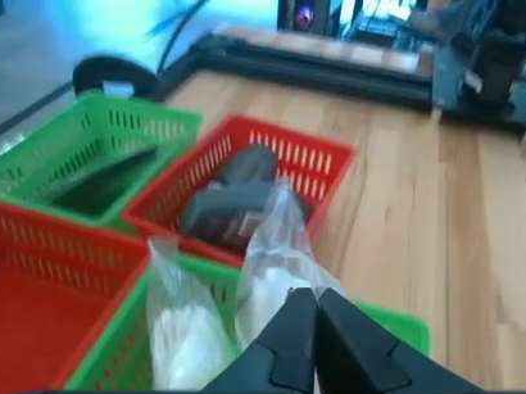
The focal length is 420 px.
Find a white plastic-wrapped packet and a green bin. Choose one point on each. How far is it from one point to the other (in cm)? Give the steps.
White plastic-wrapped packet: at (191, 345), depth: about 17.3 cm
Green bin: at (108, 123), depth: about 38.0 cm
Offset across the image: about 19.2 cm
Depth offset = 38.0 - 17.3 = 20.7 cm
Straight-line distance = sqrt(offset across the image^2 + depth offset^2) = sqrt(19.2^2 + 20.7^2) = 28.2 cm
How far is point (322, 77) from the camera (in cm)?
52.2
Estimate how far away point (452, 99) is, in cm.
48.5
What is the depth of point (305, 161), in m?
0.348
